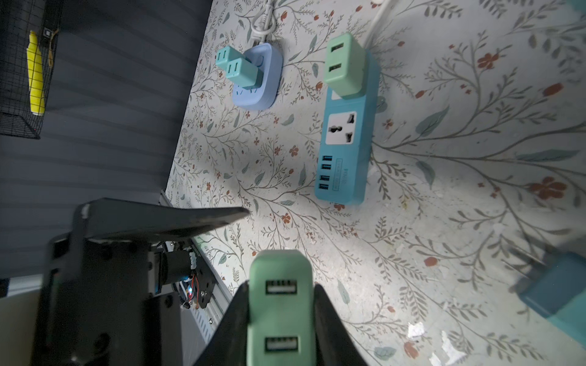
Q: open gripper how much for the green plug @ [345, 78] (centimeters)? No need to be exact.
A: 4 cm
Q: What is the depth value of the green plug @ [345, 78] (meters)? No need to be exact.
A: 0.19 m
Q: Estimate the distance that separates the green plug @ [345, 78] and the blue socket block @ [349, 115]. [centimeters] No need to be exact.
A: 5 cm
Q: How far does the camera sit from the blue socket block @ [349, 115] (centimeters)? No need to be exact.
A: 23 cm
